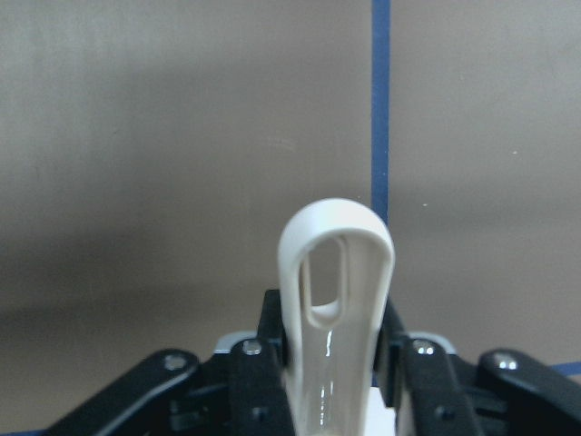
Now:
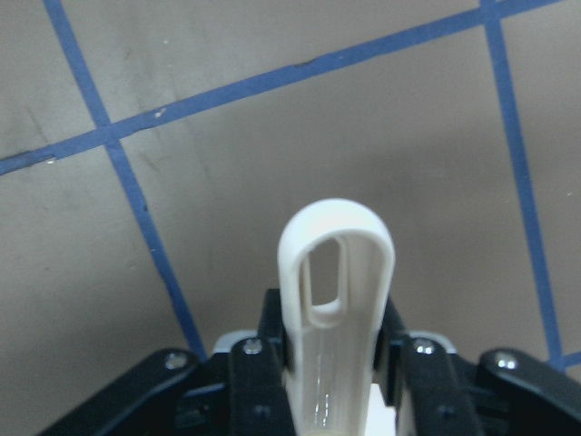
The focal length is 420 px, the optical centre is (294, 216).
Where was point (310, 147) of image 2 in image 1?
[160, 73]
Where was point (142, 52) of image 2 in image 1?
out of view
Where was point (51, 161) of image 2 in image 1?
out of view
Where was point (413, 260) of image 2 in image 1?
[255, 239]
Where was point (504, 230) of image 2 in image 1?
hidden
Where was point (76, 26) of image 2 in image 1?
out of view
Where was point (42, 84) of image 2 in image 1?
out of view
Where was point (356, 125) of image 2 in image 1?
[221, 63]
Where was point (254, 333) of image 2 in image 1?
on the gripper
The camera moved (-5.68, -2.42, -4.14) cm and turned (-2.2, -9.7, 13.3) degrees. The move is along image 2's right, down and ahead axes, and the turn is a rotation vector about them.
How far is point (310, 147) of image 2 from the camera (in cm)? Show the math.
Match in image 1: (160, 73)
Lens distortion: small
With the camera's turn undone = (160, 73) rotated by (2.2, 9.7, -13.3) degrees = (204, 87)
Shift in x = 204 - 310 = -106 px
Pixels from centre = 204 - 294 = -90 px
Depth = (focal length * move right - pixels from centre * move ahead) / shift = (420 * (-5.68) - (-90) * (-4.14)) / (-106) = (-2385.6 - 372.6) / (-106) = -2758.2 / (-106) = 26.0 cm
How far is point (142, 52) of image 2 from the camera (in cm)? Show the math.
Match in image 1: out of view, so can't triangulate
Depth: about 24.9 cm
